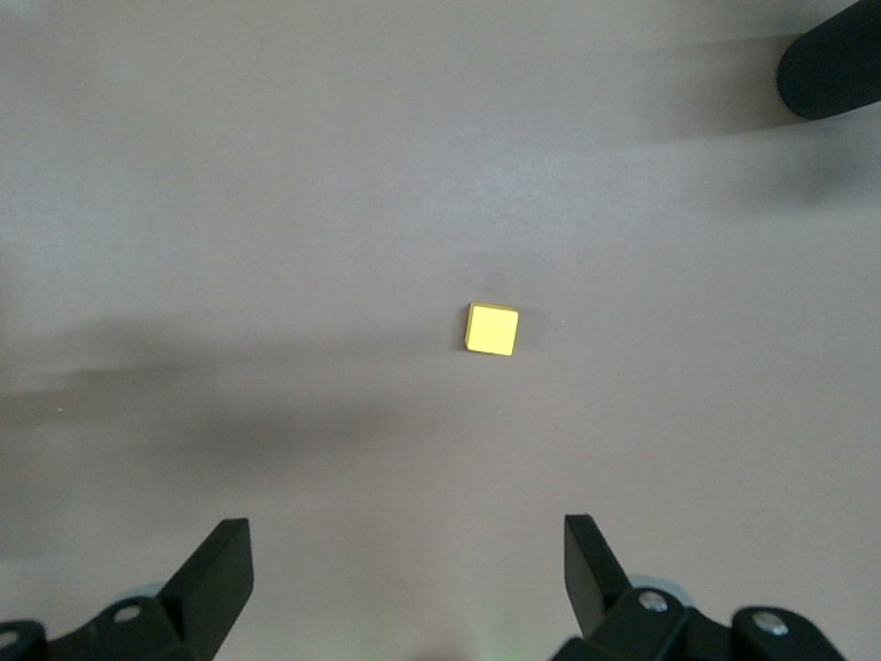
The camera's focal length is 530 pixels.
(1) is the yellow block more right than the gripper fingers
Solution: yes
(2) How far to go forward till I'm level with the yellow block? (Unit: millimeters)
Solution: Close to 430 millimeters.
